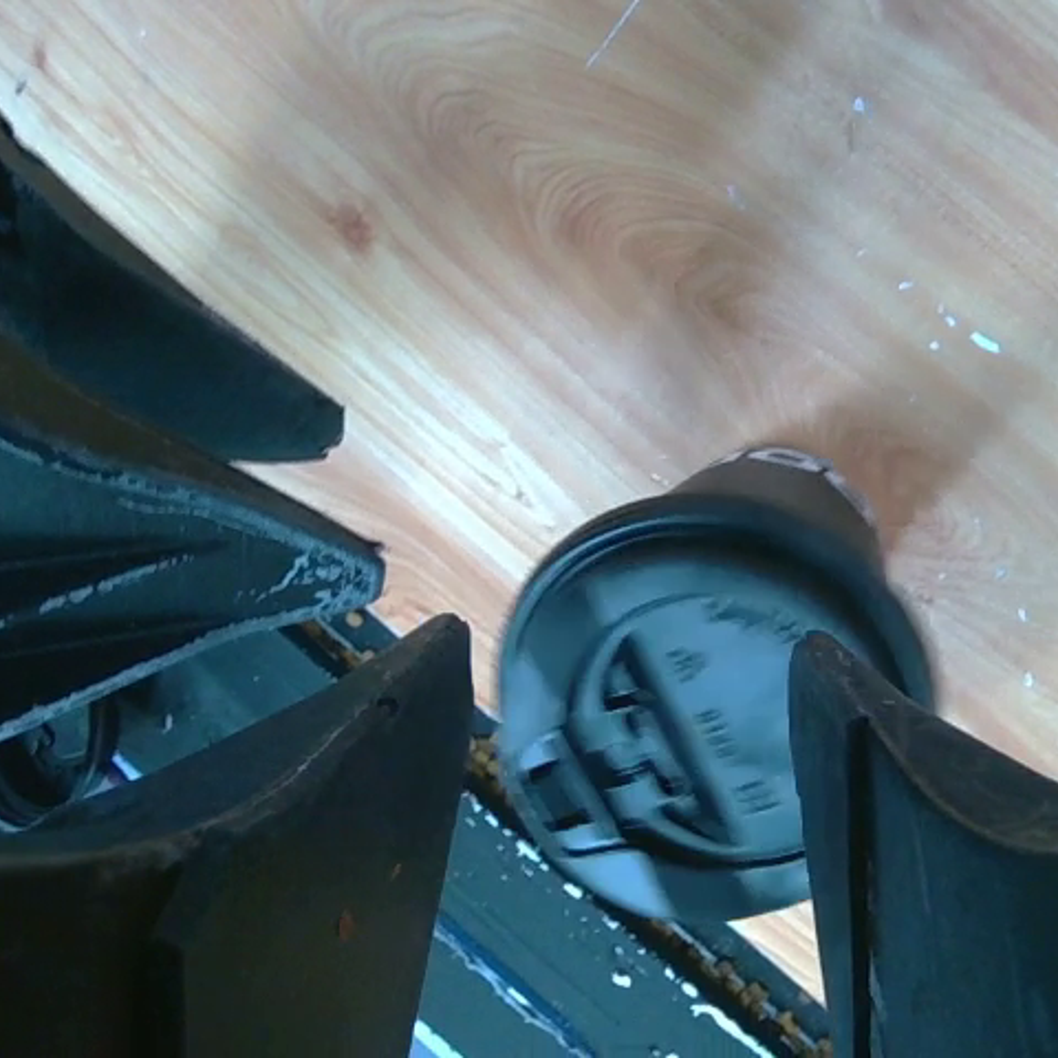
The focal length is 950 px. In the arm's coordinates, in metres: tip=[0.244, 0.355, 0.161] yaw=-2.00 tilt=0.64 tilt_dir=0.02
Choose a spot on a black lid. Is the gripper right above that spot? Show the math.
Black lid: pixel (677, 596)
Spot straight below the gripper: (670, 589)
Offset right in the image ≈ 0.001 m
Offset up in the image ≈ 0.000 m
Image right, in the arm's axes = (cos(yaw), sin(yaw)) = (cos(-2.00), sin(-2.00)) = (-0.416, -0.909)
Image up, in the arm's axes = (-sin(yaw), cos(yaw)) = (0.909, -0.416)
Move = offset right * image right + offset up * image up = 0.001 * (-0.416, -0.909) + 0.000 * (0.909, -0.416) = (0.000, -0.001) m
New position = tip + move = (0.244, 0.355) + (0.000, -0.001) = (0.244, 0.354) m
Length of the move = sqrt(0.000^2 + (-0.001)^2) = 0.001 m
Lined up (within 0.02 m)? 0.001 < 0.02, so yes
